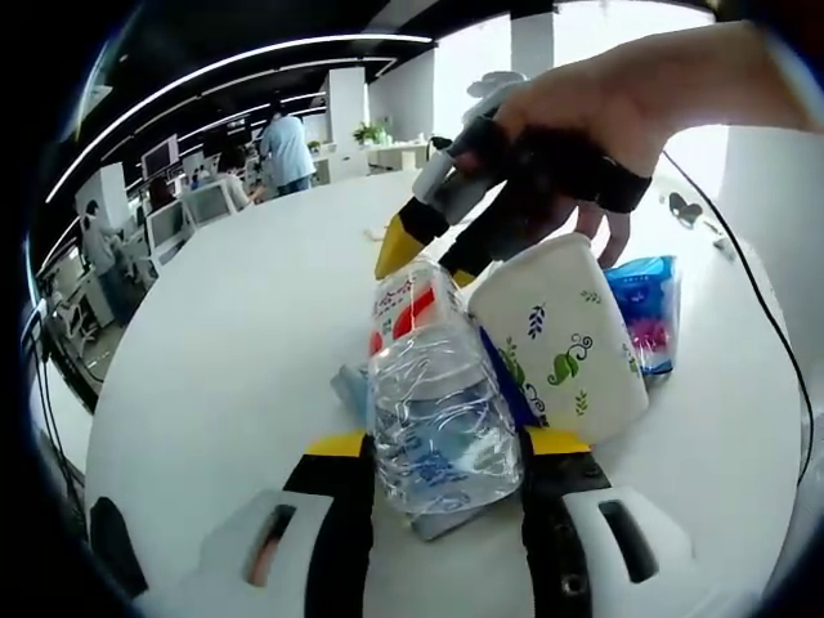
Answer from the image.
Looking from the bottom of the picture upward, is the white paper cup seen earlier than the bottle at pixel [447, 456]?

no

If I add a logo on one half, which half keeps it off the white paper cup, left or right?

left

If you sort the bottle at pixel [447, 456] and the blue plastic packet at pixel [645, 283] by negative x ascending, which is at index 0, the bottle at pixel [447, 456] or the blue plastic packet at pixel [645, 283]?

the blue plastic packet

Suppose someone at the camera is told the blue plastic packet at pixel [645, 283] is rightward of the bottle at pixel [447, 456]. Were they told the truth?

yes

